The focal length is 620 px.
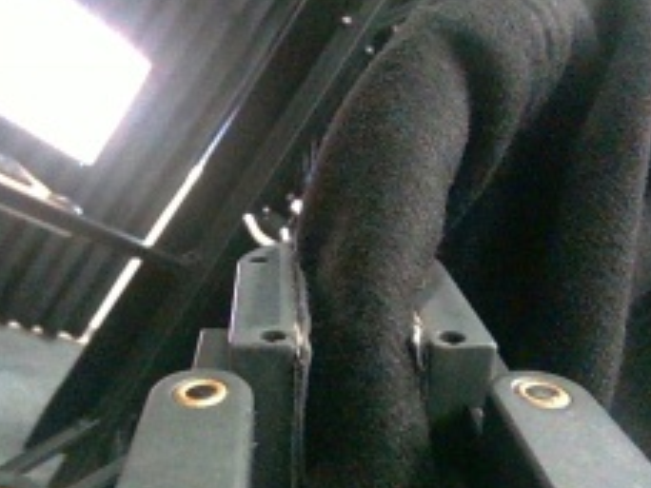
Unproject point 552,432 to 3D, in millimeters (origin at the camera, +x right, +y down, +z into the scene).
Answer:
(24, 20, 66)

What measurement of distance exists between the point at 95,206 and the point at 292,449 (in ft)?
7.825

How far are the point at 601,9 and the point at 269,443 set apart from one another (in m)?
0.109

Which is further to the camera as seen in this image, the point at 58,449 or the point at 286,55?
the point at 286,55

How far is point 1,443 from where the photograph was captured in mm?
1740

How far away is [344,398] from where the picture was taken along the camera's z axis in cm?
8.0

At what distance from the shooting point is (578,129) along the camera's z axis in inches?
4.93

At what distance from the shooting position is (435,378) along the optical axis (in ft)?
0.263

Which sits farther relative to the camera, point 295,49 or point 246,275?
point 295,49

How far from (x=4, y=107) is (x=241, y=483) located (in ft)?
5.555

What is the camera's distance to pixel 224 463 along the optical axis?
0.060 meters

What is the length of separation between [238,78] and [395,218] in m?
2.513

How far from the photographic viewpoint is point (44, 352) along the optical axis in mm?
2462

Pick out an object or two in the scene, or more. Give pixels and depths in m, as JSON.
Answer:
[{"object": "hat", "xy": [529, 221], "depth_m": 0.132}]

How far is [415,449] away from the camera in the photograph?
77mm

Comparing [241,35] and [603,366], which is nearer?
[603,366]

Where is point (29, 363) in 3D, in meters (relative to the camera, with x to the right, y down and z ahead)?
(-1.145, 0.464, 2.296)

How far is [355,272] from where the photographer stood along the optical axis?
0.086 meters
